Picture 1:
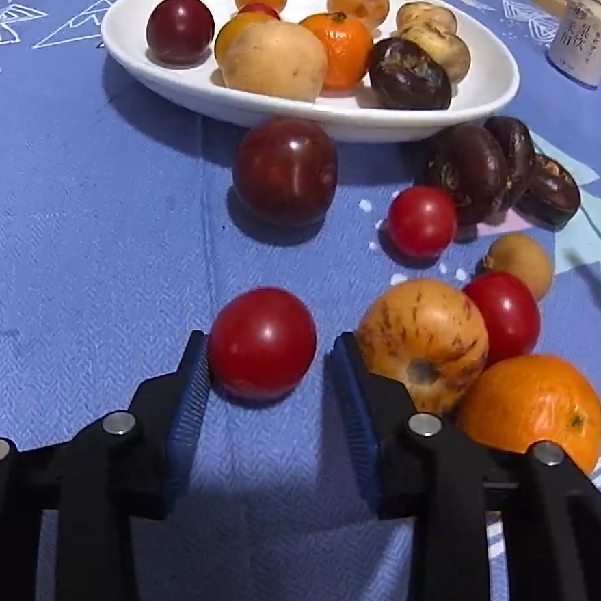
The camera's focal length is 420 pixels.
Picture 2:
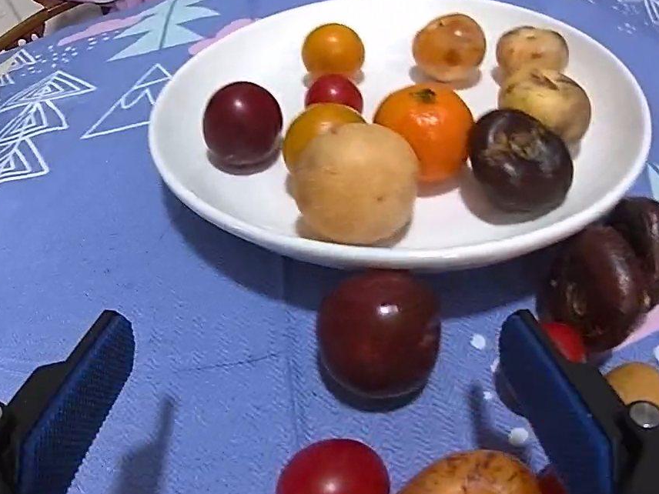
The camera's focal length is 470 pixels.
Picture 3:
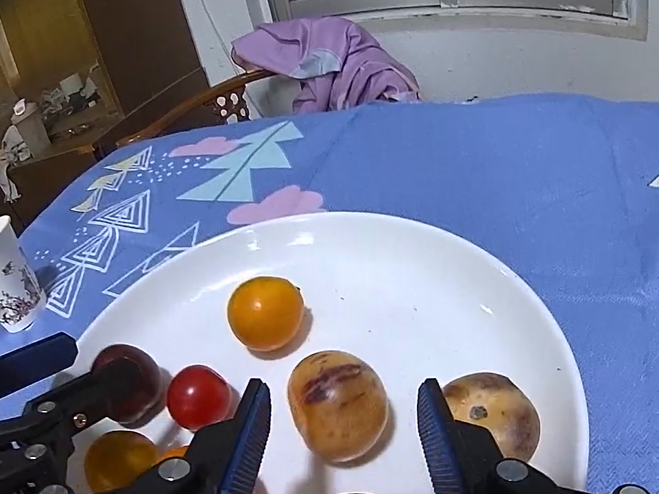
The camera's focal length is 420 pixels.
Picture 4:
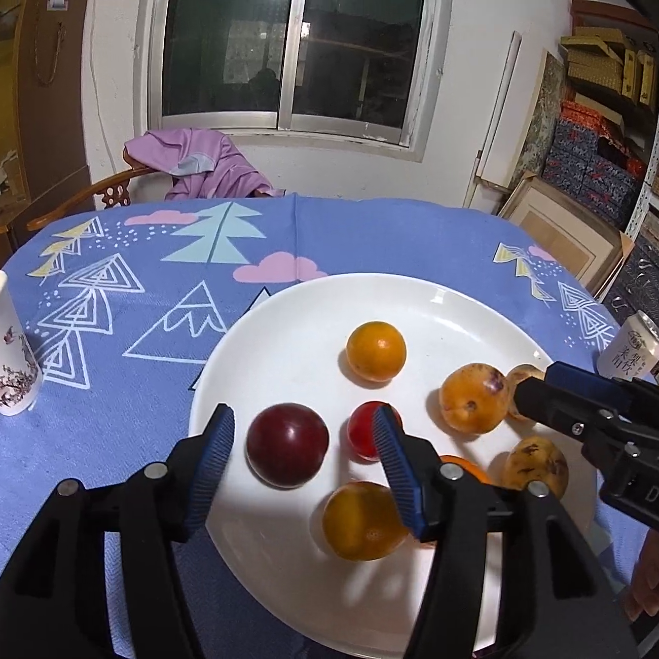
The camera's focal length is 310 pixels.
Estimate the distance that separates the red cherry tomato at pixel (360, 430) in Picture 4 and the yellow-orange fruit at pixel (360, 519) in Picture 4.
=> approximately 4.9 cm
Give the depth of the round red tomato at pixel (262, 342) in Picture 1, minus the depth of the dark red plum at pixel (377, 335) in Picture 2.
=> -2.4 cm
